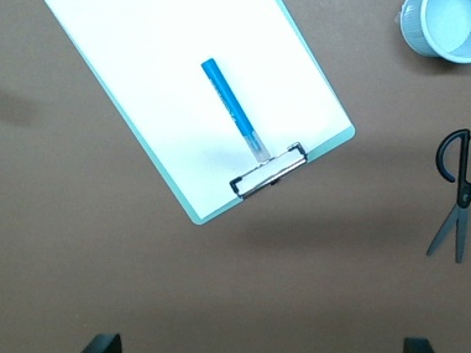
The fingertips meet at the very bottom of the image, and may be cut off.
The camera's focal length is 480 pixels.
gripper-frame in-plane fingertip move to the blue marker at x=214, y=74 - 7.7cm left / 12.8cm up
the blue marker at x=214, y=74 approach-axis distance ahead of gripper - 37.7cm
